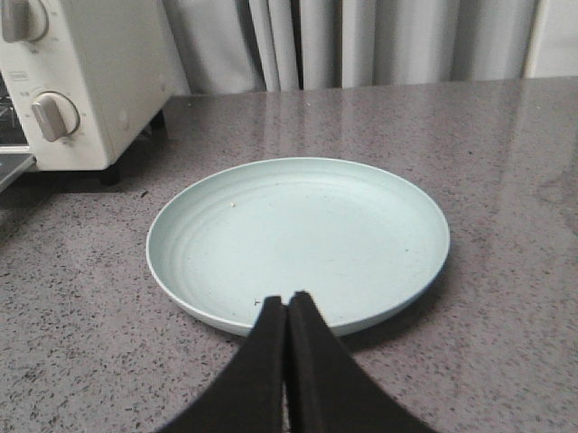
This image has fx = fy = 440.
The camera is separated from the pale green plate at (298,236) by 32.5 cm.
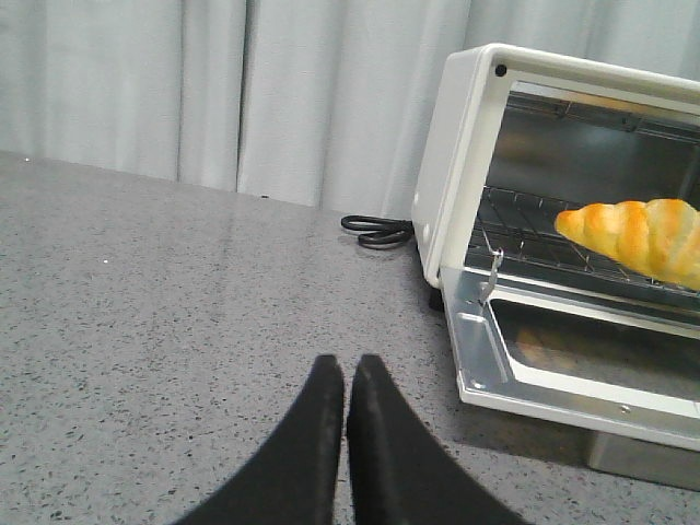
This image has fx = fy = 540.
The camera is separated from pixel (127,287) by 38.0 cm.
